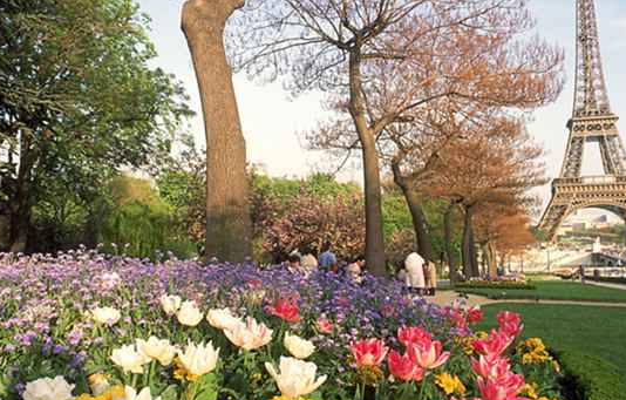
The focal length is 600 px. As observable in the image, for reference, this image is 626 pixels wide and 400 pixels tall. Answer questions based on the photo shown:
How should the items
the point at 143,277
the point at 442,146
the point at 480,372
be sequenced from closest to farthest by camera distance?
the point at 480,372, the point at 143,277, the point at 442,146

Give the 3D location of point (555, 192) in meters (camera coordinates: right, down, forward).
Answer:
(21.83, -0.64, 53.76)

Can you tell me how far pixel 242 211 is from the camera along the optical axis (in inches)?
266

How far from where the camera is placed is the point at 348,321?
12.7 ft

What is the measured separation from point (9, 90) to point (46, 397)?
51.6 feet

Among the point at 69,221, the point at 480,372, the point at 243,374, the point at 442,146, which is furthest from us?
the point at 69,221

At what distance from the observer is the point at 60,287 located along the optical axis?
447cm

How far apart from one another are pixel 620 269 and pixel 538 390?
69.7 m

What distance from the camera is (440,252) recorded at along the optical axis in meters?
48.8

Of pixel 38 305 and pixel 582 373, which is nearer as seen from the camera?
pixel 38 305

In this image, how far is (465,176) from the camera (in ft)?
80.4

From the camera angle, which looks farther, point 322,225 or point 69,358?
point 322,225

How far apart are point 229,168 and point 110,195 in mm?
19234

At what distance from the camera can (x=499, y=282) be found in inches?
1053

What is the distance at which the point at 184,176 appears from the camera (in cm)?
2778

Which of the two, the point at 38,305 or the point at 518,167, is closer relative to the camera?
the point at 38,305

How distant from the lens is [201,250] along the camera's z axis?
27228mm

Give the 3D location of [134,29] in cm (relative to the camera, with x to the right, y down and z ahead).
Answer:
(-698, -664, 2311)

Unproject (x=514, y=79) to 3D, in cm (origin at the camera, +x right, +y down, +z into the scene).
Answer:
(460, -276, 1357)

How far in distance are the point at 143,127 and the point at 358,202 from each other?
12412mm

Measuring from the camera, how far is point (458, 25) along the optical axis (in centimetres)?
1254

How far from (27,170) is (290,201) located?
11.7 metres

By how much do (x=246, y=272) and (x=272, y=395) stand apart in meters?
2.65
